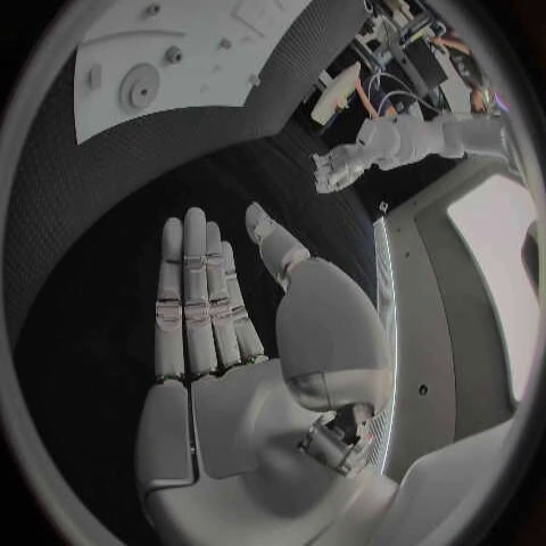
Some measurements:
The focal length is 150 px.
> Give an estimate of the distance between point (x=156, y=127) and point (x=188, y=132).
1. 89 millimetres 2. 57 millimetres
1.
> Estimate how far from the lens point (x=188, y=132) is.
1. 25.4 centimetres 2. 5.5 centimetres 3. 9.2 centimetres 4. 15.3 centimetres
1.
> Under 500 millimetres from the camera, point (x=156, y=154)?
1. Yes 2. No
1.
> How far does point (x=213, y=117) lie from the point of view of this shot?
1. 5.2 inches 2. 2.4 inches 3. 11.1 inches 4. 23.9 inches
3.
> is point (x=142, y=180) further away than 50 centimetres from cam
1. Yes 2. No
2.
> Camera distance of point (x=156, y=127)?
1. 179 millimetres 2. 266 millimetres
1.
